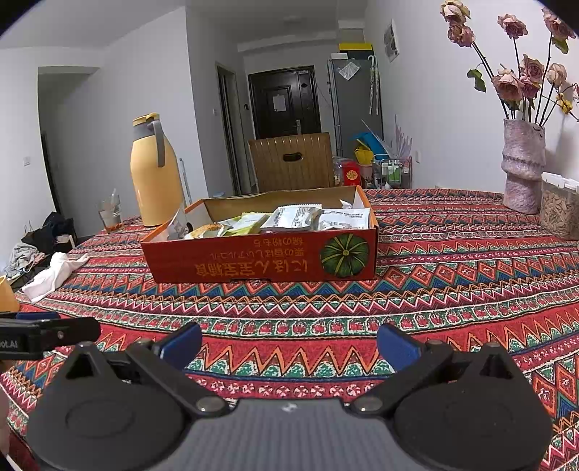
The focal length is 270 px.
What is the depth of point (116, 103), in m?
2.338
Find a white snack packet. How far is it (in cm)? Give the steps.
Position in the image: (330, 218)
Opposite edges: (317, 220), (368, 218)
Apparent size = √((368 - 317)² + (220 - 218)²) = 51 px
Real size ≈ 6.7 cm
Distance = focal length × real size / apparent size = 270 × 6.7 / 51 = 35.5 cm
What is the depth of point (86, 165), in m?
2.739
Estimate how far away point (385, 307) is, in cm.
27.5
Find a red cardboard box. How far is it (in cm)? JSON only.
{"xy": [304, 255], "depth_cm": 32.0}
